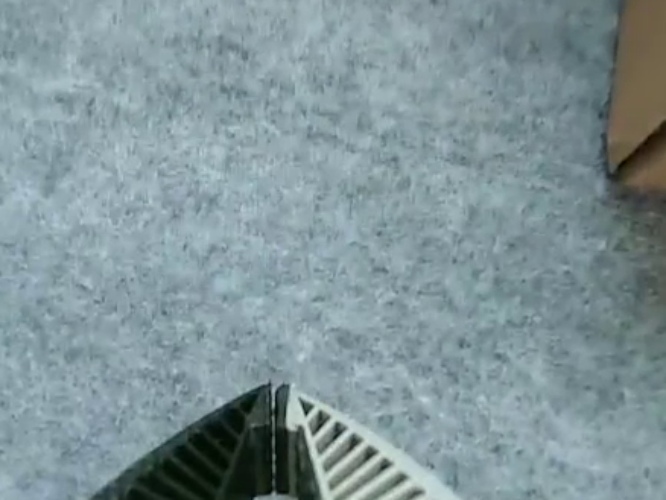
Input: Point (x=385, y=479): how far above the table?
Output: About 41 millimetres.
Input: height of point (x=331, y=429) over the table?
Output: About 30 millimetres.
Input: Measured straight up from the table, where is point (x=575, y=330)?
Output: About 0 millimetres.
